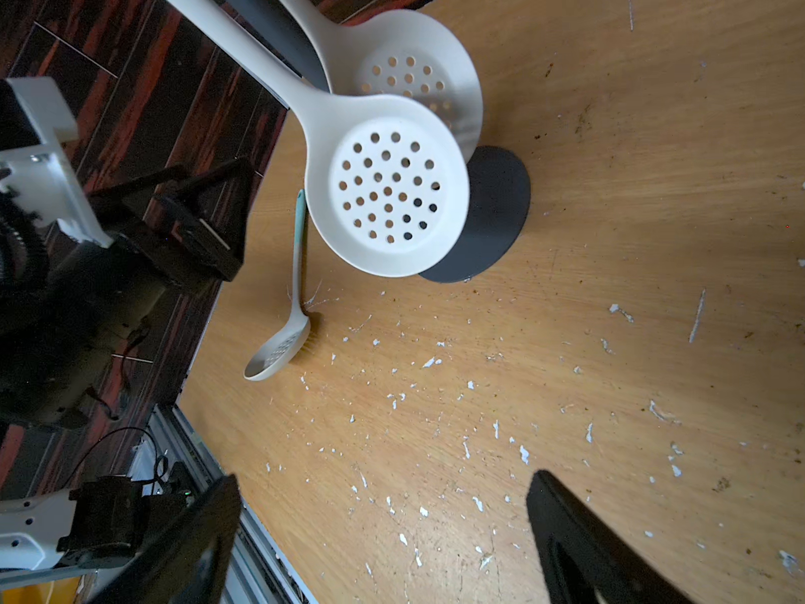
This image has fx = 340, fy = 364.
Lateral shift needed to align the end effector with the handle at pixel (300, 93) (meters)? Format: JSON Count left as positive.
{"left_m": 0.044}
